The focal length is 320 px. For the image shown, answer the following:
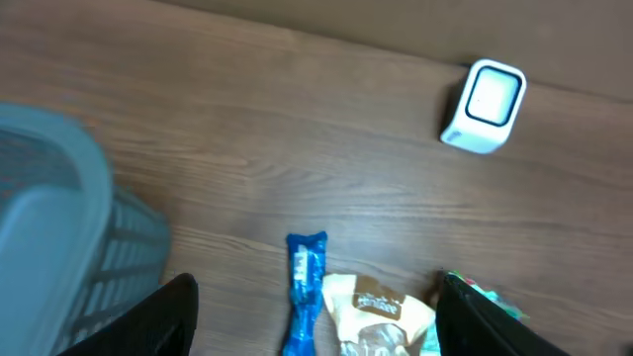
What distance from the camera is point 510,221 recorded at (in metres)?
0.530

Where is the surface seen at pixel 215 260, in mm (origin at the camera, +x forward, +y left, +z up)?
(476, 154, -121)

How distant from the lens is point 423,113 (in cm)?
56.2

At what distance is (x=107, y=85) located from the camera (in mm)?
524

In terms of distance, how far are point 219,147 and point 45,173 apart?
8.82 inches

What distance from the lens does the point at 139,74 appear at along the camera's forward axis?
53.4cm

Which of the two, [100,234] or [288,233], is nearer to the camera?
[100,234]

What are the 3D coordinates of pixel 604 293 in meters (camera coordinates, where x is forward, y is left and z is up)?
(0.516, -0.465, -0.185)

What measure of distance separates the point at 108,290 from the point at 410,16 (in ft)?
1.777

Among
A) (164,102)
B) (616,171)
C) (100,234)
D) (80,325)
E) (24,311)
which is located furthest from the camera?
(616,171)

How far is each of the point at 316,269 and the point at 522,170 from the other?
397 mm

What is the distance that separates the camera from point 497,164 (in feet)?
1.808

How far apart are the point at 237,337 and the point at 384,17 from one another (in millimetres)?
545

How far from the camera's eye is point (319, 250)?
469mm

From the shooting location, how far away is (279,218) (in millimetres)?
499

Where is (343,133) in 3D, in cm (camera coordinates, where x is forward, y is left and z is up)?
(54.0, -4.2, 7.6)

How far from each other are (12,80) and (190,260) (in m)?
0.414

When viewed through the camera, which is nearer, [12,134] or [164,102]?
[12,134]

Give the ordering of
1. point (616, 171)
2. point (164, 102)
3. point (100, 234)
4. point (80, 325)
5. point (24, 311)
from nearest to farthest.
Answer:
1. point (100, 234)
2. point (80, 325)
3. point (24, 311)
4. point (164, 102)
5. point (616, 171)

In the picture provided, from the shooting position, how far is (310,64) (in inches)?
22.23

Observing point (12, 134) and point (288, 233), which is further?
point (288, 233)

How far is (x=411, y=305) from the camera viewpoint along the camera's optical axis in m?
0.437

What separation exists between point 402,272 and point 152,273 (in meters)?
0.350
